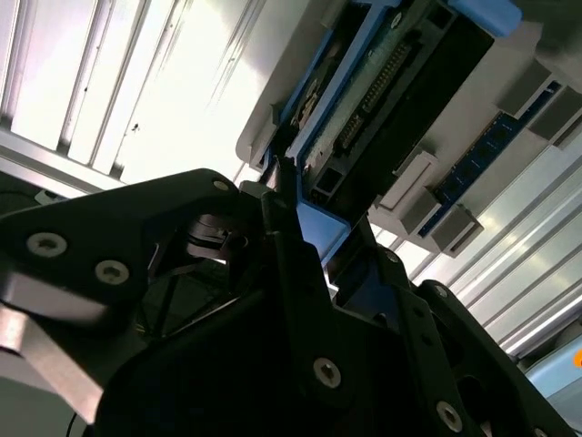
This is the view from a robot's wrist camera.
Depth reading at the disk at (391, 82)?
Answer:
10.6 centimeters
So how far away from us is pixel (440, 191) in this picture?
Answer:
28.0 centimeters
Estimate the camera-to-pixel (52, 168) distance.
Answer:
27.6 centimeters
